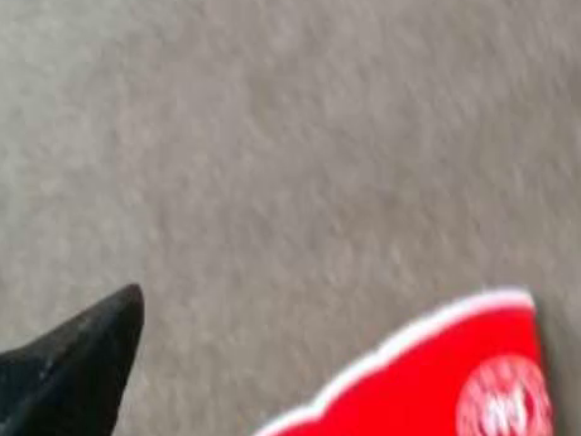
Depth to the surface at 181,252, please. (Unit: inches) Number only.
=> 13.7
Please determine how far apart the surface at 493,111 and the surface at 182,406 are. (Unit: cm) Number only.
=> 19.8
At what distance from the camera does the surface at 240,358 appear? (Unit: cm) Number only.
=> 32.3
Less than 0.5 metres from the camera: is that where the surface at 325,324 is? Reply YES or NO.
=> YES
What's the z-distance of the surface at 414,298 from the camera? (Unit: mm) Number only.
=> 282
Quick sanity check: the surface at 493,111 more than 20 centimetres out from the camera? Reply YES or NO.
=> YES
